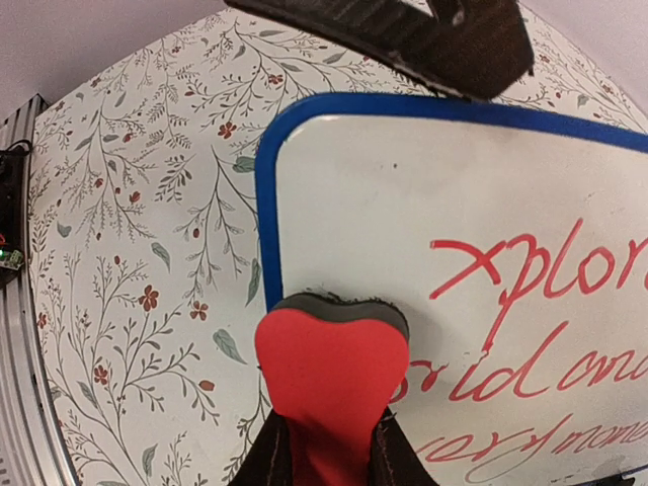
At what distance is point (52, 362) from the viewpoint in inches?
8.80

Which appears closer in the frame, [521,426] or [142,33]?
[521,426]

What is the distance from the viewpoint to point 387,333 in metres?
0.075

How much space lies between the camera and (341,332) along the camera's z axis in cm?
7.7

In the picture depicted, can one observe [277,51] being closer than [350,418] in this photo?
No

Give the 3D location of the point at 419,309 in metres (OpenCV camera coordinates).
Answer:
(0.028, 0.020, 0.100)

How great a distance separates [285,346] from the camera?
80mm

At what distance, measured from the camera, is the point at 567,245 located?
86 mm

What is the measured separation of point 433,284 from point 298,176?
49 millimetres

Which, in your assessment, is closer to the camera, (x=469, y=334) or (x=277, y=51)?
(x=469, y=334)

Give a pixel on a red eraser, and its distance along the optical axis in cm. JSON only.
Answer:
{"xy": [329, 370], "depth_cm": 7.8}

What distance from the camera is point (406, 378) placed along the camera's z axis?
11.2 centimetres

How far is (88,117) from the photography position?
0.330m

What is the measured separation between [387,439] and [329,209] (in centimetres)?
6.1

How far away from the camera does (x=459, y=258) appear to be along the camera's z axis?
3.62 inches

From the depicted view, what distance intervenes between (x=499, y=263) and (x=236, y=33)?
0.407 m

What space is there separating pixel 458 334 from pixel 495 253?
0.030 meters

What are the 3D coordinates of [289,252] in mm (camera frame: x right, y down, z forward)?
(-10, 3, 98)
